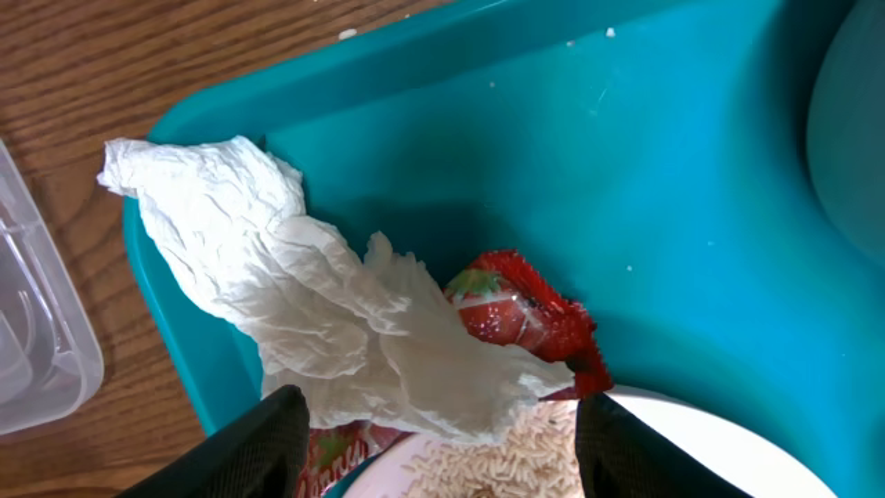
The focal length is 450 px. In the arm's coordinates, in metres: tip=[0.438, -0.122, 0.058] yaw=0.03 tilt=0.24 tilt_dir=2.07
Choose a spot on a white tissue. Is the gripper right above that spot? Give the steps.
White tissue: at (354, 327)
Spot straight below the gripper: (446, 377)
Error right in the image ≈ -0.026 m
Error up in the image ≈ 0.007 m
Image right, in the arm's axes = (cos(yaw), sin(yaw)) = (cos(0.03), sin(0.03)) = (1.000, 0.030)
Image up, in the arm's axes = (-sin(yaw), cos(yaw)) = (-0.030, 1.000)
Move = error right × image right + error up × image up = -0.026 × (1.000, 0.030) + 0.007 × (-0.030, 1.000) = (-0.026, 0.006) m
Target = tip + move = (0.438, -0.122) + (-0.026, 0.006) = (0.412, -0.116) m
Length of the move = √((-0.026)² + 0.006²) = 0.027 m
Lined up (within 0.02 m)? 0.027 ≥ 0.02, so no
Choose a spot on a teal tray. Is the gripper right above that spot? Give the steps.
Teal tray: at (487, 129)
Spot straight below the gripper: (446, 377)
Error right in the image ≈ 0.008 m
Error up in the image ≈ 0.059 m
Image right, in the arm's axes = (cos(yaw), sin(yaw)) = (cos(0.03), sin(0.03)) = (1.000, 0.030)
Image up, in the arm's axes = (-sin(yaw), cos(yaw)) = (-0.030, 1.000)
Move = error right × image right + error up × image up = 0.008 × (1.000, 0.030) + 0.059 × (-0.030, 1.000) = (0.006, 0.059) m
Target = tip + move = (0.438, -0.122) + (0.006, 0.059) = (0.444, -0.063) m
Length of the move = √(0.006² + 0.059²) = 0.059 m
Lined up (within 0.02 m)? 0.059 ≥ 0.02, so no
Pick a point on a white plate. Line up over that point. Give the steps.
White plate: at (736, 454)
Spot straight below the gripper: (446, 377)
Error right in the image ≈ 0.087 m
Error up in the image ≈ -0.037 m
Image right, in the arm's axes = (cos(yaw), sin(yaw)) = (cos(0.03), sin(0.03)) = (1.000, 0.030)
Image up, in the arm's axes = (-sin(yaw), cos(yaw)) = (-0.030, 1.000)
Move = error right × image right + error up × image up = 0.087 × (1.000, 0.030) + (-0.037) × (-0.030, 1.000) = (0.088, -0.034) m
Target = tip + move = (0.438, -0.122) + (0.088, -0.034) = (0.526, -0.156) m
Length of the move = √(0.088² + (-0.034)²) = 0.094 m
Already lined up (within 0.02 m)? 0.094 ≥ 0.02, so no
